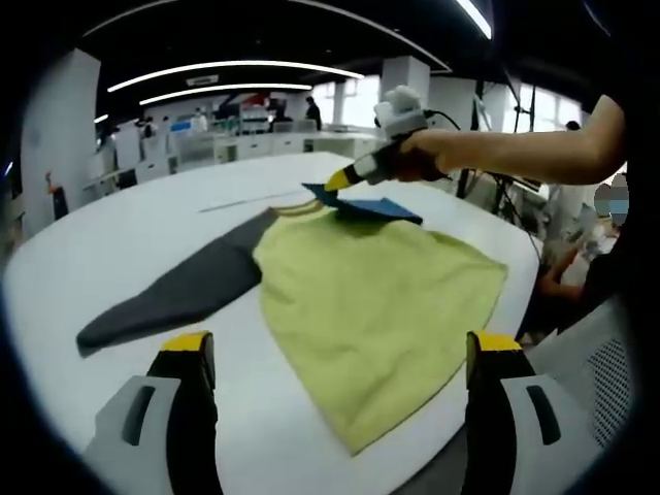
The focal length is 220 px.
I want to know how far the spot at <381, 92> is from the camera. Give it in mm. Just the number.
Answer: 3973
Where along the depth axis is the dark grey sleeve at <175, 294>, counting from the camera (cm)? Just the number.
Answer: 21.7
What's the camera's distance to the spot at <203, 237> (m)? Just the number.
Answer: 0.345
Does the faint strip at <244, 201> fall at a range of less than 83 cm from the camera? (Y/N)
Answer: Y
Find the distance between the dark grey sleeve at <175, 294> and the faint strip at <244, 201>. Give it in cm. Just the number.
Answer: 32.7
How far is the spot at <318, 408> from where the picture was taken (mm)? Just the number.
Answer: 140
